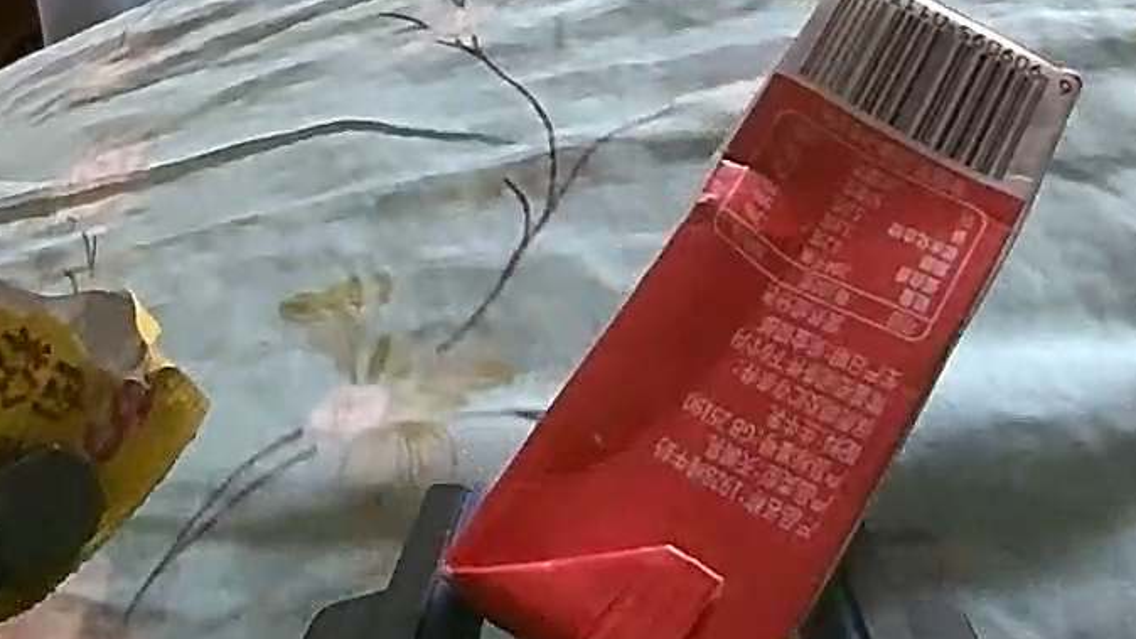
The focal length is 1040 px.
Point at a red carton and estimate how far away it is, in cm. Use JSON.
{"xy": [688, 493], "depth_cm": 9.9}
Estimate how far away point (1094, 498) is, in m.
0.14
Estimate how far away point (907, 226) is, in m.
0.10
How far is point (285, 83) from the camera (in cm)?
33.0
